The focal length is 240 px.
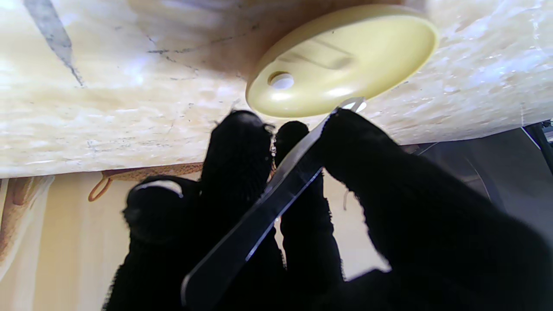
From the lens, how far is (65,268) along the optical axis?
266mm

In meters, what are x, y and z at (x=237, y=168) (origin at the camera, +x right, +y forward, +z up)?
(-0.009, 0.078, -0.005)

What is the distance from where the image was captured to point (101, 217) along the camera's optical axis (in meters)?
0.303

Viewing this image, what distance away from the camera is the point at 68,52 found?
104 mm

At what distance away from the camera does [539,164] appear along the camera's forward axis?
589 millimetres

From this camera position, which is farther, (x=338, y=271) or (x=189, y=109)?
(x=189, y=109)

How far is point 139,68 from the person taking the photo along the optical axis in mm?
124

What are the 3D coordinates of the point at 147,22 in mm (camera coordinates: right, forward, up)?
(-49, 97, 54)

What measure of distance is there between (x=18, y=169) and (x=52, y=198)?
0.052 metres

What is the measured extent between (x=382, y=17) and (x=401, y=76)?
65 mm

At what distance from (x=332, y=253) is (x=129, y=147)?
228 millimetres

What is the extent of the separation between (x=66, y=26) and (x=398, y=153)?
0.420ft

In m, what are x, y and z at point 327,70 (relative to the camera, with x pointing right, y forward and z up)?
(0.035, 0.135, 0.048)

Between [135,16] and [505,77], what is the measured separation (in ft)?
1.113

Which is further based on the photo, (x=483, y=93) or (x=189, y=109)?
(x=483, y=93)

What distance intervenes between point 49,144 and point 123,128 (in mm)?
67

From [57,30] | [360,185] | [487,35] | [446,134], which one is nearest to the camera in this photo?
[360,185]

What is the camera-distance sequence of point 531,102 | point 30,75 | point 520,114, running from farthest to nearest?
point 520,114 → point 531,102 → point 30,75

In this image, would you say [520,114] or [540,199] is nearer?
[520,114]

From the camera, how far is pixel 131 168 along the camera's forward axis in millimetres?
338

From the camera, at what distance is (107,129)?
0.194 m

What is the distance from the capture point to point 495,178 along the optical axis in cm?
61.9

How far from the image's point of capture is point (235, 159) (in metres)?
0.079
